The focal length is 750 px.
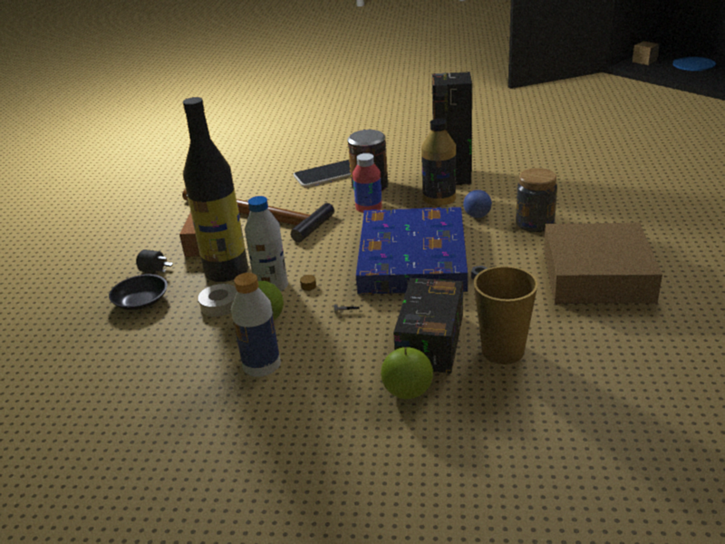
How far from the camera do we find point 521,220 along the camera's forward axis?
4.314 feet

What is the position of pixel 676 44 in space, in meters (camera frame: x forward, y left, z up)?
(2.091, -0.874, 0.632)

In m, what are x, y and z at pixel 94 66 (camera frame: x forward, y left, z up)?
(2.384, 0.850, 0.651)

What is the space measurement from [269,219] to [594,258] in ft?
1.635

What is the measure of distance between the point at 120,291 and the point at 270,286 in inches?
11.02

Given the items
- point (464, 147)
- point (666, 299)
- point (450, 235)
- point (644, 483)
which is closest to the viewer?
point (644, 483)

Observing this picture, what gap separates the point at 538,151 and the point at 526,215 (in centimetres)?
35.1

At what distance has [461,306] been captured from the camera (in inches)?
43.21

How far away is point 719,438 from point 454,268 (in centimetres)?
44.5

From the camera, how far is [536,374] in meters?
1.003

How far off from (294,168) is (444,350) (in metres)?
0.748

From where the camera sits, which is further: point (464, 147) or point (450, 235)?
point (464, 147)

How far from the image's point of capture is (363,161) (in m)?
1.377

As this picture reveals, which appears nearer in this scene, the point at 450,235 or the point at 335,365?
the point at 335,365

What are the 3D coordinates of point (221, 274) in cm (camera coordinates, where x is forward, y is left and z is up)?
(124.6, 23.4, -0.4)

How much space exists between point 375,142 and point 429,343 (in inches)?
21.88

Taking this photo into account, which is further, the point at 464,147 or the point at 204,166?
the point at 464,147

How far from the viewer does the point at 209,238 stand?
3.968 ft

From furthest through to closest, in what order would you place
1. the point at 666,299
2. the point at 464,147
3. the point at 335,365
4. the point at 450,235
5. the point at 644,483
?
the point at 464,147 > the point at 450,235 > the point at 666,299 > the point at 335,365 > the point at 644,483

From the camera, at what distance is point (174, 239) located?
1.389 meters

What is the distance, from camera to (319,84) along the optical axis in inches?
81.72

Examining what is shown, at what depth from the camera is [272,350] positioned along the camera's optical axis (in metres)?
1.031

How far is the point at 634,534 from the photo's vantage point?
78.3 centimetres
